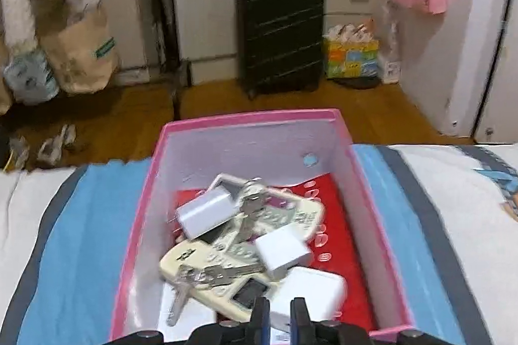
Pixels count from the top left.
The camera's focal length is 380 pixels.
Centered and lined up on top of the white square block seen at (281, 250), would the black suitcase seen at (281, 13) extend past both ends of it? Yes.
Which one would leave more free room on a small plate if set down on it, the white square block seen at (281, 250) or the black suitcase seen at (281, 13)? The white square block.
